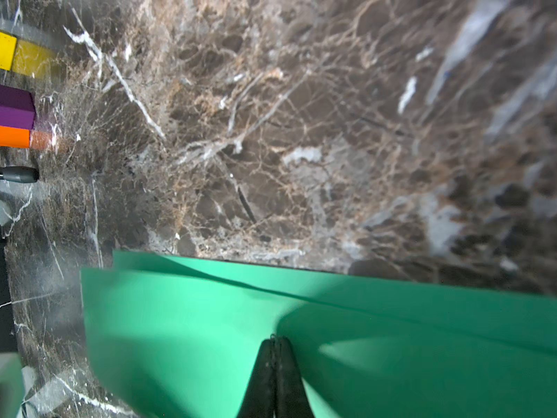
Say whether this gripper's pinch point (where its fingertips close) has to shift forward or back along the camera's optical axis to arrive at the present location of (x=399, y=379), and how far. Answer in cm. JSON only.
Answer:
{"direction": "back", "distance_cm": 2.3}

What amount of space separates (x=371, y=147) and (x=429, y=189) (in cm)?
1.9

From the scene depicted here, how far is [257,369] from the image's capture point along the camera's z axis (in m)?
0.074

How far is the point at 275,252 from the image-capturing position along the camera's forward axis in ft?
0.311

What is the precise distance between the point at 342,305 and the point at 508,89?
0.069 metres

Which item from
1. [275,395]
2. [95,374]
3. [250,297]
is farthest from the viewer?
[95,374]

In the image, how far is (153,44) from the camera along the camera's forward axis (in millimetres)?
128

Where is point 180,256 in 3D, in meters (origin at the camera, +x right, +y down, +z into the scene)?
(-0.055, 0.025, 0.129)

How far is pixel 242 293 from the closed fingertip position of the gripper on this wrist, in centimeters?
2.5

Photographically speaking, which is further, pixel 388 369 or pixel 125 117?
pixel 125 117

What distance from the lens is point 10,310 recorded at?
0.467m

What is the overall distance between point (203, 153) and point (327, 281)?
7.8 centimetres

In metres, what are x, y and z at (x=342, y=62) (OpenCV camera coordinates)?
(0.020, -0.043, 0.076)

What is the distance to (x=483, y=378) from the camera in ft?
0.198

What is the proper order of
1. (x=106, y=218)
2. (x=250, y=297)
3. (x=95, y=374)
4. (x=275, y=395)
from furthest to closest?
(x=95, y=374), (x=106, y=218), (x=250, y=297), (x=275, y=395)

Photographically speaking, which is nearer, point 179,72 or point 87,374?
point 179,72

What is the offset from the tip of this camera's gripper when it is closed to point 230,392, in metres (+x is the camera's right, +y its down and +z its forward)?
(-0.022, 0.032, 0.019)

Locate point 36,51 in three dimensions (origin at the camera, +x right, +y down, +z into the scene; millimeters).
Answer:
(-245, -148, 232)

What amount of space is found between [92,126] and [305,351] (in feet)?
0.682

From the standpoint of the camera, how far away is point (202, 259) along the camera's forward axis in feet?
0.392

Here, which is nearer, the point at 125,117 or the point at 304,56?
the point at 304,56

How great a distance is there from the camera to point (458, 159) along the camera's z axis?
6.2 cm

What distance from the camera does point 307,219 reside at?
0.086 meters

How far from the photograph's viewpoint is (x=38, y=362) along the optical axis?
34.2cm

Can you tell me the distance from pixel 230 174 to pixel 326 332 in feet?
0.231

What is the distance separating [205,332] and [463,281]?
0.112 m

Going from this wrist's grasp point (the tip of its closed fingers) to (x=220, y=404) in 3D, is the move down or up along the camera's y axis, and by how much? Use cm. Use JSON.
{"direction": "down", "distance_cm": 4.2}
